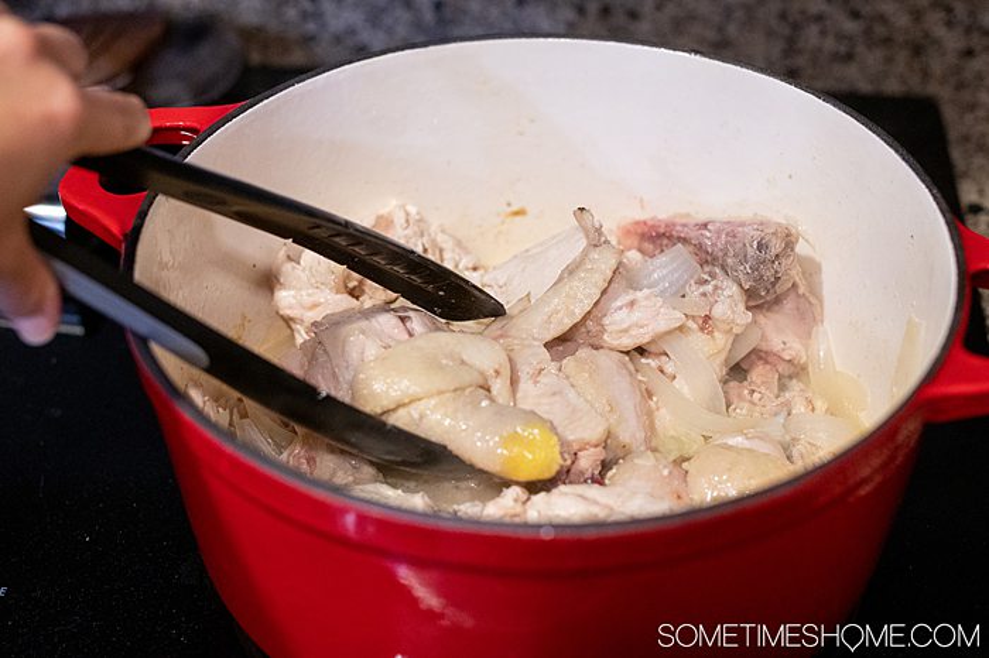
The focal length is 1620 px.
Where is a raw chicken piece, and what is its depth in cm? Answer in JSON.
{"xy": [594, 500], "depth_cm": 51.1}
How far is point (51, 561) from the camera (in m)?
0.59
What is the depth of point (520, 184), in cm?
68.1
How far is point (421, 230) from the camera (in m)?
0.66
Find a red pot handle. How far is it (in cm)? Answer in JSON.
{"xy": [125, 206], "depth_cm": 55.1}
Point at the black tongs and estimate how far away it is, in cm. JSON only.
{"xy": [238, 362], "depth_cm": 48.2}
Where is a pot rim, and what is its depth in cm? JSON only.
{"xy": [516, 525], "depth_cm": 43.5}
